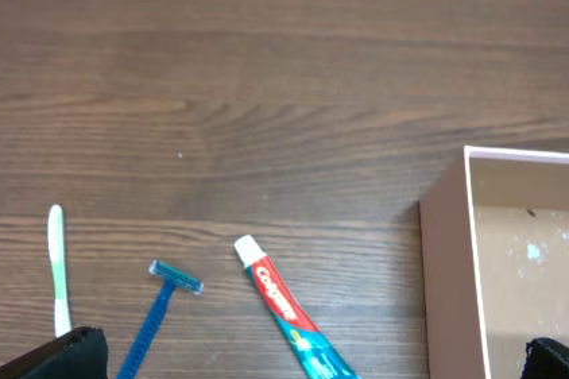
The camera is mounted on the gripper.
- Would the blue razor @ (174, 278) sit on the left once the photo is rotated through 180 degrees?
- no
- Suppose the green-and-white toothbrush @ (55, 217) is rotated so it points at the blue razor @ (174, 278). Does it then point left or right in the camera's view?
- right
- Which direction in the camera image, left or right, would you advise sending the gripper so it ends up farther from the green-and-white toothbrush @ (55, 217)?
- right
